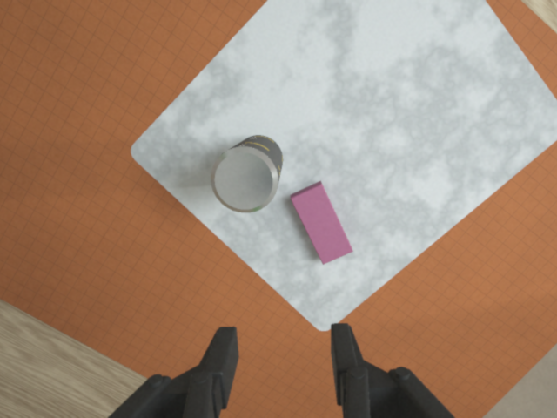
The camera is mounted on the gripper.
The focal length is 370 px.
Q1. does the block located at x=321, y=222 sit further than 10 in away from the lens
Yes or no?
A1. yes

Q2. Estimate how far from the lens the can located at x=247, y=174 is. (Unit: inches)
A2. 11.3 in

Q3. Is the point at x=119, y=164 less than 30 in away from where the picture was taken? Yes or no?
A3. yes

